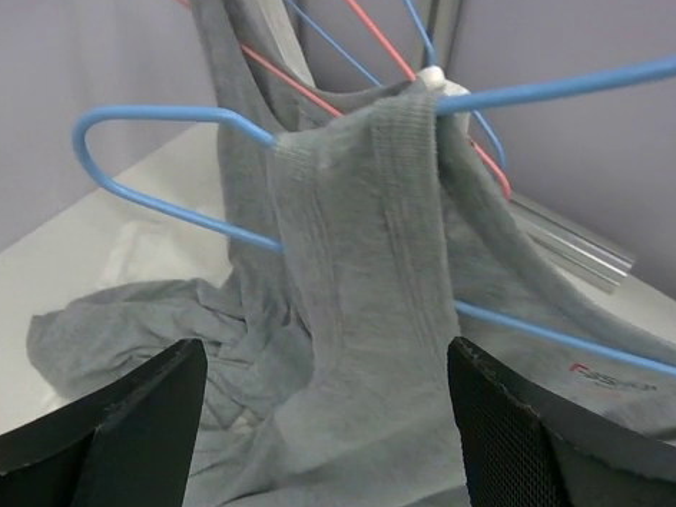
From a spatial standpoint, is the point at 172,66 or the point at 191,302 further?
the point at 172,66

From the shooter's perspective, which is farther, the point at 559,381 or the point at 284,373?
the point at 284,373

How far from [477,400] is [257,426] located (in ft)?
1.56

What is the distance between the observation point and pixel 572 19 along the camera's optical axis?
21.81 inches

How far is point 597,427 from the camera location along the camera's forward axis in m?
0.09

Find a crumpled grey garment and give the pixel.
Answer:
[139,353]

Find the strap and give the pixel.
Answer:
(354, 294)

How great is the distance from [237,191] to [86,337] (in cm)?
22.7

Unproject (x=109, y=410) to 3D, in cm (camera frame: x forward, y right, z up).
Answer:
(9.3, -3.9, -2.7)

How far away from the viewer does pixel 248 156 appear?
0.53m

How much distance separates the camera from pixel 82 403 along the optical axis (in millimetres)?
97

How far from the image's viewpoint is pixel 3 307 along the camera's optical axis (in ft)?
2.12

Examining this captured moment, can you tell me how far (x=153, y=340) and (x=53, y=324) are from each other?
0.13 m

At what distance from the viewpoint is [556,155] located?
26.35 inches

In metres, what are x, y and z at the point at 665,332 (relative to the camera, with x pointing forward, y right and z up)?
(0.645, 0.374, -0.091)

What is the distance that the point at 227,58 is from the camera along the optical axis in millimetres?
472

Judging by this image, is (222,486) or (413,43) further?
(413,43)

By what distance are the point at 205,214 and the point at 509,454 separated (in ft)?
2.15

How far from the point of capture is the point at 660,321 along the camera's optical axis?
65.5cm
